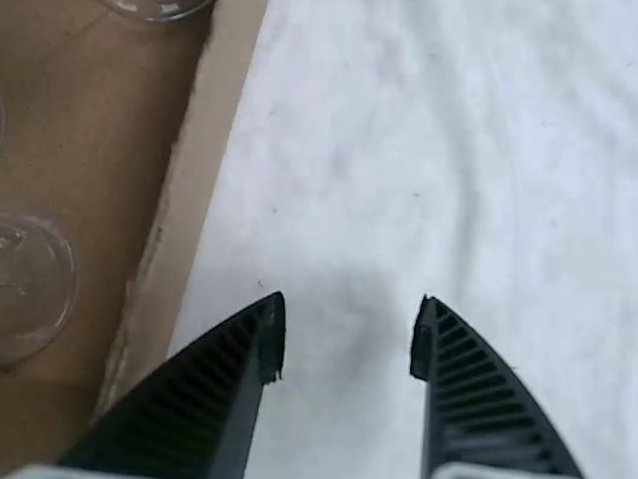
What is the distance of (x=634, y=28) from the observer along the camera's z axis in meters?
0.149

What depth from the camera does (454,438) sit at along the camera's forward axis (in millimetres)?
88

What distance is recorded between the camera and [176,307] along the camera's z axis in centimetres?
13.8

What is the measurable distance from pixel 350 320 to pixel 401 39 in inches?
3.03

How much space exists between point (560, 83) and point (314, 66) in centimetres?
6.6

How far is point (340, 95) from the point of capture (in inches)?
5.80

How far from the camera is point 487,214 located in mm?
144

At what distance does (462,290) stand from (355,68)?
0.216 ft

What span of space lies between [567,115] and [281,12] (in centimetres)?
8.2

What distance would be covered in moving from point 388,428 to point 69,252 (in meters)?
0.095

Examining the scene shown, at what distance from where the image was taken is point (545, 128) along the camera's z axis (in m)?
0.146

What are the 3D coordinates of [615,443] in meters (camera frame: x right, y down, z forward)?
(0.076, 0.052, 0.138)

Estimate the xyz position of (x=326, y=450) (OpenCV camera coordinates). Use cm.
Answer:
(0.2, 5.4, 13.9)

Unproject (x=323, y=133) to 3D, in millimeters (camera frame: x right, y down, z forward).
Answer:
(1, -28, 146)

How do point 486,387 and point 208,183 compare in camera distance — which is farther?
point 208,183

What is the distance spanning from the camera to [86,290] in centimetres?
14.3

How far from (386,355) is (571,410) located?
49mm

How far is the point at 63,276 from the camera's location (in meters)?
0.142

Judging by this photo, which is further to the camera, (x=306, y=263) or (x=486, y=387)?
(x=306, y=263)

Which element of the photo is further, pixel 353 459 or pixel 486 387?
pixel 353 459

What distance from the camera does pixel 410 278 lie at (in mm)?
143
